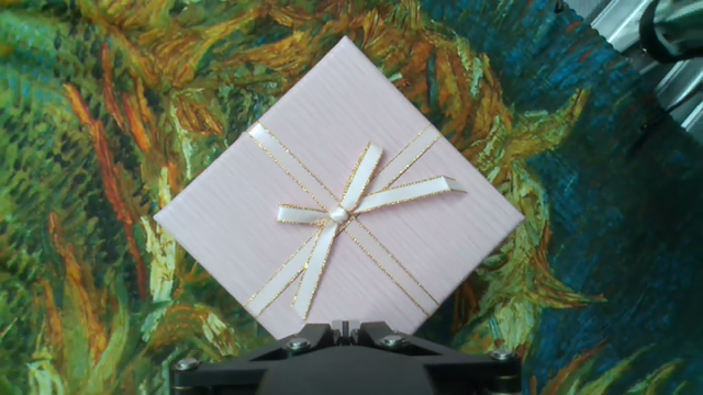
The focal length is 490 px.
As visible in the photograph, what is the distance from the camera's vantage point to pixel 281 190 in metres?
0.282

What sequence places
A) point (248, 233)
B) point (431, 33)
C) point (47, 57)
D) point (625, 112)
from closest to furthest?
point (248, 233) → point (47, 57) → point (431, 33) → point (625, 112)

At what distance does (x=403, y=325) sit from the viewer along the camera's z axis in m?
0.295

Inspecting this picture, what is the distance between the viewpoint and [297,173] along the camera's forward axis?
28.3cm

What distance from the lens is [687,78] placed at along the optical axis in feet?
1.335

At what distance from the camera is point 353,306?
29.1 centimetres

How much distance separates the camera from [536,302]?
1.289 feet

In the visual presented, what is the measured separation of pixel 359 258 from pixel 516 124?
179 mm

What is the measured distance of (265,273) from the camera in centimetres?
28.2

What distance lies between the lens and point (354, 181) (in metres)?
0.286

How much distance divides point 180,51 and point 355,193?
15.6cm

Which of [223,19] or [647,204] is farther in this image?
[647,204]

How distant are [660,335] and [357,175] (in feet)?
1.023

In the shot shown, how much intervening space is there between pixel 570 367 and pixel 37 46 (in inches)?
17.68

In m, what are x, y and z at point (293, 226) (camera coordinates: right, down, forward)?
(-0.035, 0.019, 0.283)

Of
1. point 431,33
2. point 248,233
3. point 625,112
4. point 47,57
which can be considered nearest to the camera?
point 248,233

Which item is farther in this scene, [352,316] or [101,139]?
[101,139]

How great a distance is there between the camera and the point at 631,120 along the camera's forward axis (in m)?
0.401

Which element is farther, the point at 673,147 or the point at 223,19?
the point at 673,147

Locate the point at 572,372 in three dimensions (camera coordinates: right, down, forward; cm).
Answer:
(17.6, 14.5, 40.1)

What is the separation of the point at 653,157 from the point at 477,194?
201mm

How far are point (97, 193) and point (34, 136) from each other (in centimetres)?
5.3

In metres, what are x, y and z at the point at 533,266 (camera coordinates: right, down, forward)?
(0.141, 0.058, 0.391)
